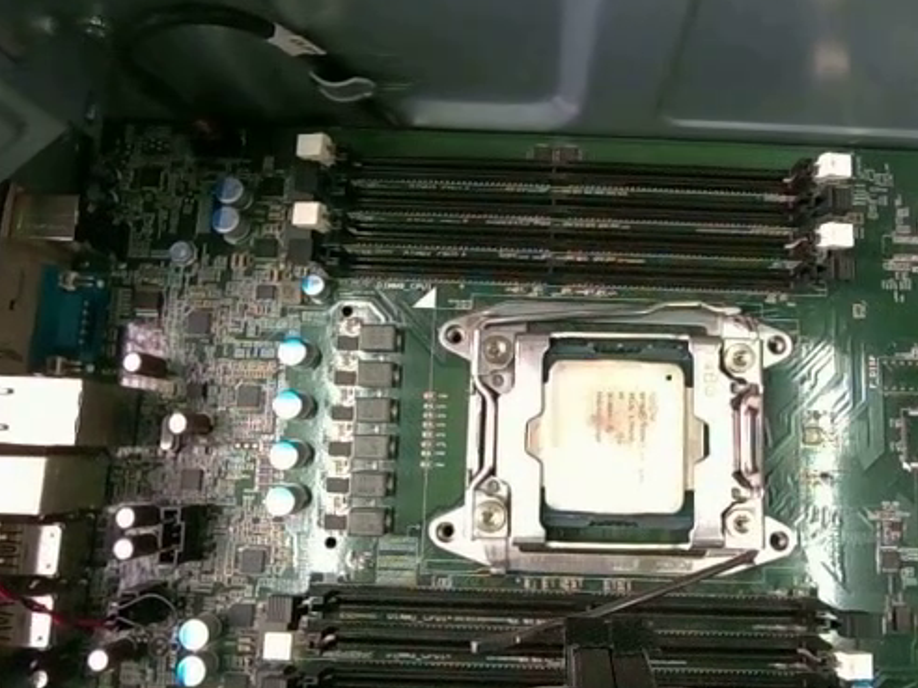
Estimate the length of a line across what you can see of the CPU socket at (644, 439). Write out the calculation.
Physical span ≈ 8.2 cm
Endpoints: (469, 439), (762, 439)
Span in pixels = 762 - 469 = 293 px
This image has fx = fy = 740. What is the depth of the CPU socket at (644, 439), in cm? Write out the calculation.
Depth = focal length * physical span / span in pixels = 740 * 8.2 / 293 = 20.7 cm
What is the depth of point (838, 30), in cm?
17.0
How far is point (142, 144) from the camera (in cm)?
22.3
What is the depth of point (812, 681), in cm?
19.7
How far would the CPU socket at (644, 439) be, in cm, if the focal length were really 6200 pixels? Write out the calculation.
Depth = focal length * physical span / span in pixels = 6200 * 8.2 / 293 = 173.5 cm
